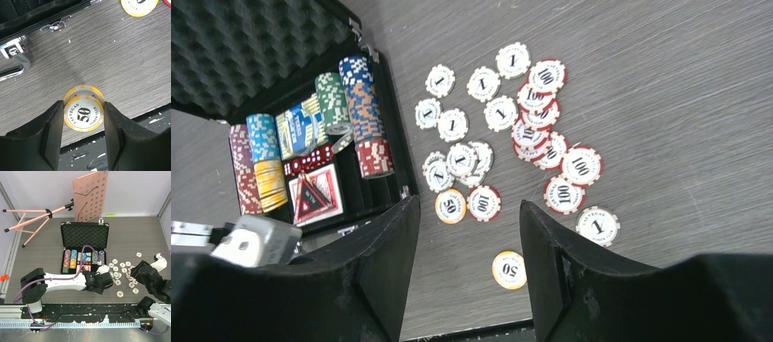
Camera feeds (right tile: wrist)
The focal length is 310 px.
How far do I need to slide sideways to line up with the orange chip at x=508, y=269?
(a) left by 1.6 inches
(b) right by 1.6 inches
b

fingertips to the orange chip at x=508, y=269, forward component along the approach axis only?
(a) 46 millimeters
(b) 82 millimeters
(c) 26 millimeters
a

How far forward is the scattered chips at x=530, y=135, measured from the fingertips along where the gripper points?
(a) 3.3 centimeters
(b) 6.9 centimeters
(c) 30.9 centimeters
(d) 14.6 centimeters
d

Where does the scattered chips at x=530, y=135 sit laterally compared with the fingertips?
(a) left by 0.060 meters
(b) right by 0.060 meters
b

